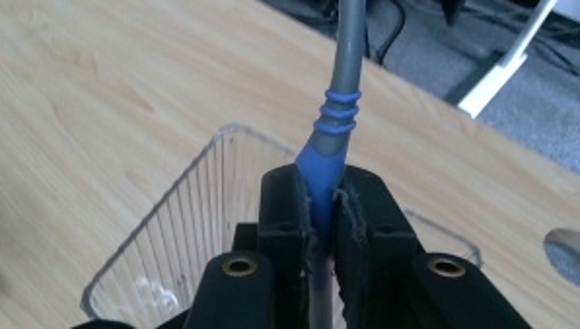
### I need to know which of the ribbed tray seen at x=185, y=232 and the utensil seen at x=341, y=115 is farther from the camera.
The ribbed tray is deeper.

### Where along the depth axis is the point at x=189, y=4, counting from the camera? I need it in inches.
Around 17.7 inches.

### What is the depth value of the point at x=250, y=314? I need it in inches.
About 2.3 inches from the camera.

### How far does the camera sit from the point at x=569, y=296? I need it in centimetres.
28.2 centimetres.

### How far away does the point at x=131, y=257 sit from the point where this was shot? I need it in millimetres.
It's about 146 millimetres away.

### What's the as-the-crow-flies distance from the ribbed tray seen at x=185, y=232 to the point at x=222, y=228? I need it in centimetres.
Around 3.6 centimetres.

